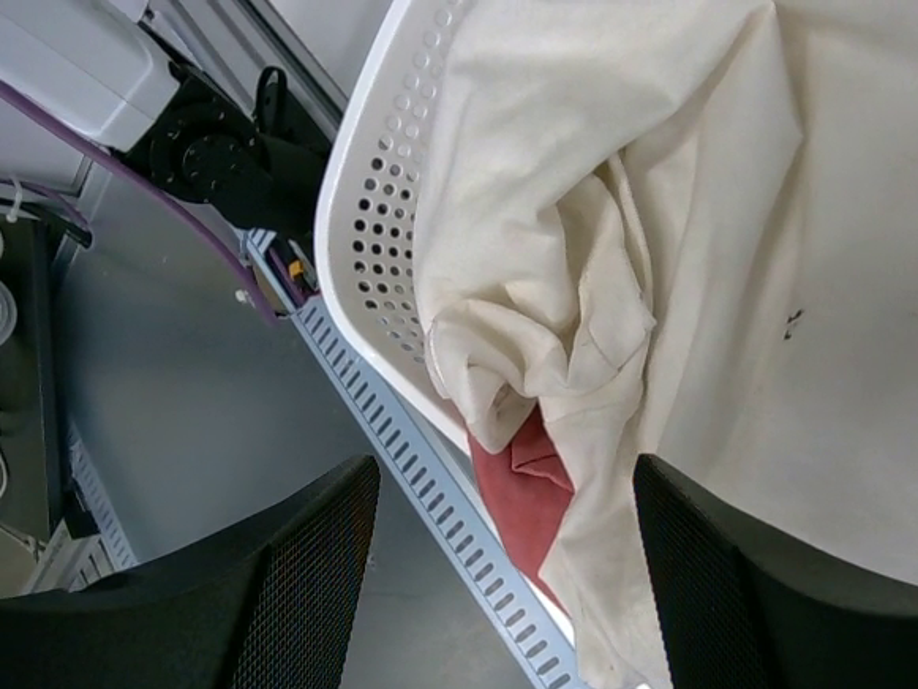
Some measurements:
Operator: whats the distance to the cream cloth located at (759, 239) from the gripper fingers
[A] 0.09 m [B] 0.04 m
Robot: A
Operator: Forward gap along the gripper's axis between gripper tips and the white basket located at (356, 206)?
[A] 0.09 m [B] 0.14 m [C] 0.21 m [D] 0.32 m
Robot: C
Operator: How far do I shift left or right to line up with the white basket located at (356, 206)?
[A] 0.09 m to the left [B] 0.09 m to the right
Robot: A
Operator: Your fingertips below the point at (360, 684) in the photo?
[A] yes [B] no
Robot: B
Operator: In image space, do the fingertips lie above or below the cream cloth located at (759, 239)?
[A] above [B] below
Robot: B
